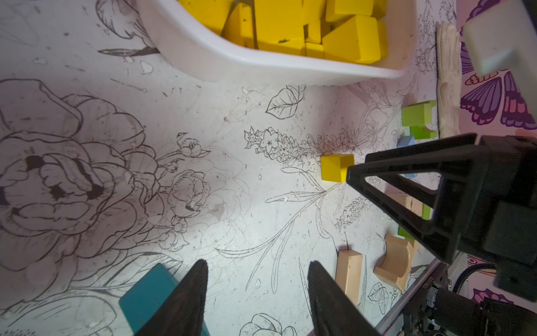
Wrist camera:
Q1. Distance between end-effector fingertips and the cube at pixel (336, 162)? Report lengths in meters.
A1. about 0.136 m

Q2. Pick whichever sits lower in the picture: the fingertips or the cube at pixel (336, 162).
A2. the fingertips

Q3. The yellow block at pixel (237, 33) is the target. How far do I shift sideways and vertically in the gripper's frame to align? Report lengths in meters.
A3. left 0.014 m / up 0.104 m

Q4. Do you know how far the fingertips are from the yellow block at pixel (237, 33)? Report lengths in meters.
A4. about 0.134 m

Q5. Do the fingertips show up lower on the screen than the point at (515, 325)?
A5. no

